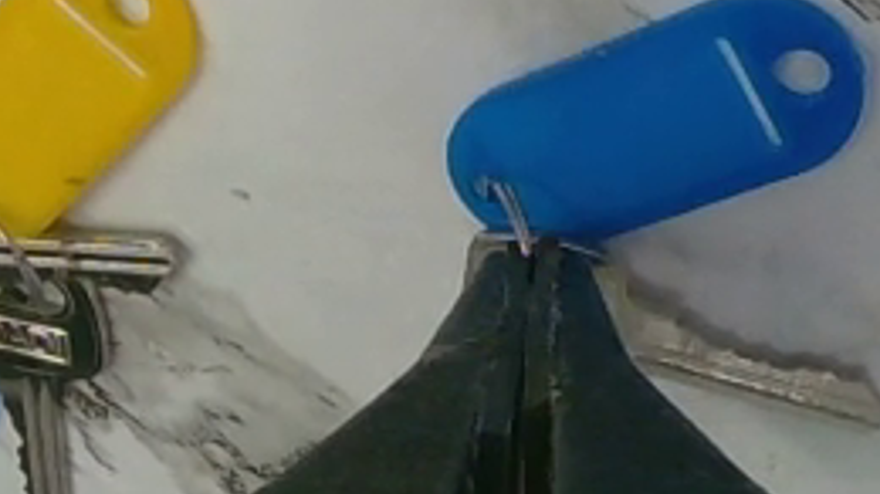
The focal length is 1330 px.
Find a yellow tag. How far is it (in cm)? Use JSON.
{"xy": [82, 52], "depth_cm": 15.8}
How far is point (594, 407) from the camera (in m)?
0.097
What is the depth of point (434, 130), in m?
0.155
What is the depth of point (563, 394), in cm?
10.1
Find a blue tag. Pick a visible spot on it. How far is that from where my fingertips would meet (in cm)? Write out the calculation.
Where the fingertips would meet: pixel (536, 278), depth ≈ 14.9 cm
Blue tag: pixel (729, 96), depth ≈ 14.0 cm
Forward = object depth − fingertip depth = 14.0 − 14.9 = -0.9 cm
Right of the fingertips ≈ 2.1 cm
Down from the fingertips ≈ -2.0 cm
Straight-line distance = √(forward² + right² + down²) = √((-0.9)² + 2.1² + (-2.0)²) = 3.0 cm
